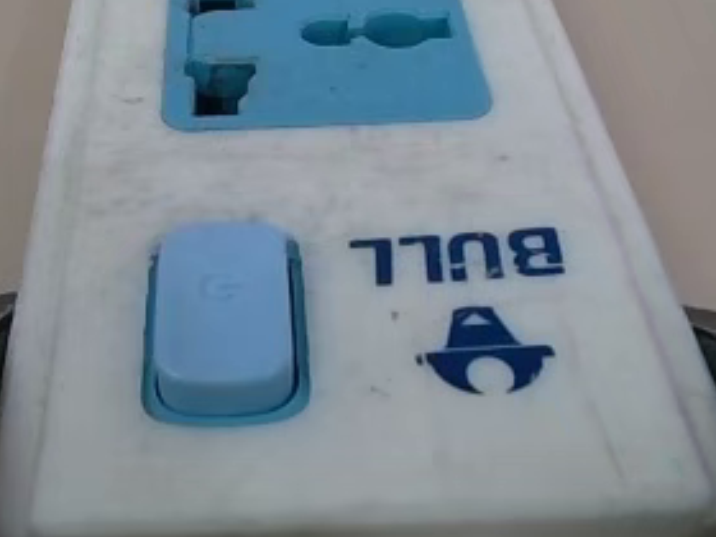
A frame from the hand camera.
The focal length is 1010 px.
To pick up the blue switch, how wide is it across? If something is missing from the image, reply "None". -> Approximately 1.2cm
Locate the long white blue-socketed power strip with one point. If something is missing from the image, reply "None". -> column 333, row 154
